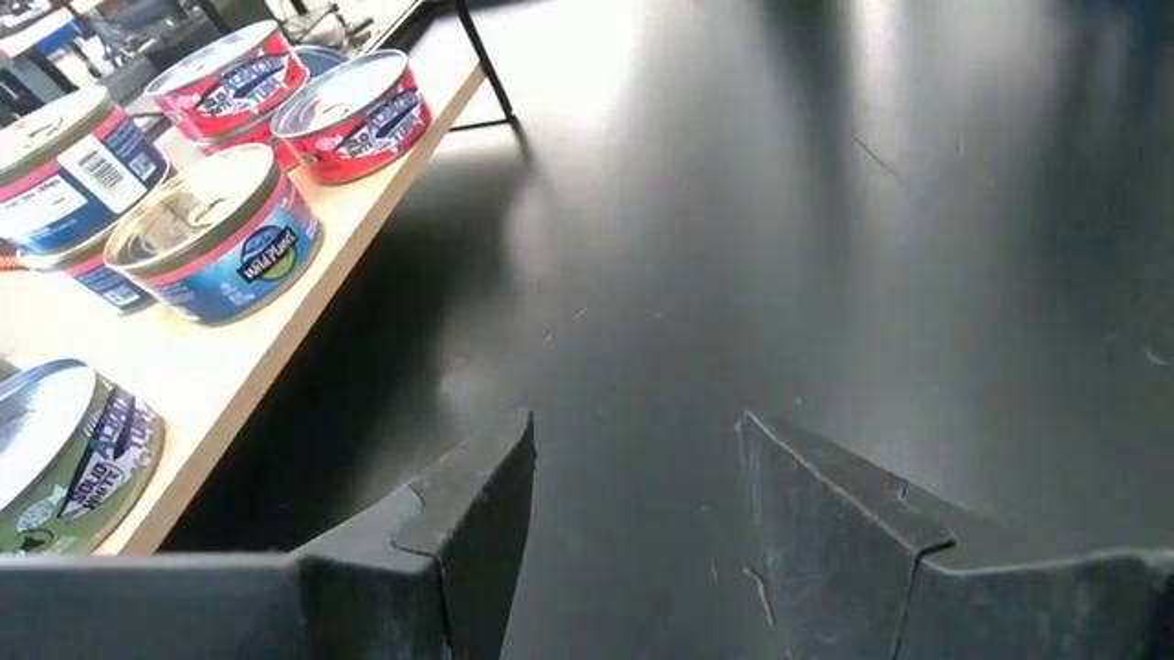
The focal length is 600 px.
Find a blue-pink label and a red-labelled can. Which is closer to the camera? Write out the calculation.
Blue-pink label: at (226, 283), depth ≈ 25.9 cm
Red-labelled can: at (353, 120), depth ≈ 30.4 cm
Compare the depths: 25.9 < 30.4
Closer to the camera: blue-pink label
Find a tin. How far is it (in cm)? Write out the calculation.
Position in the image: (217, 241)
Endpoints: (150, 291), (292, 187)
Apparent span = √((292 - 150)² + (291 - 187)²) = 176 px
True span ≈ 7.5 cm
Depth = focal length × true span / apparent span = 600 × 7.5 / 176 = 25.6 cm
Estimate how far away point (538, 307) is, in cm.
27.6
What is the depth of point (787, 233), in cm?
25.3
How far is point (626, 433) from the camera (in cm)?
21.6
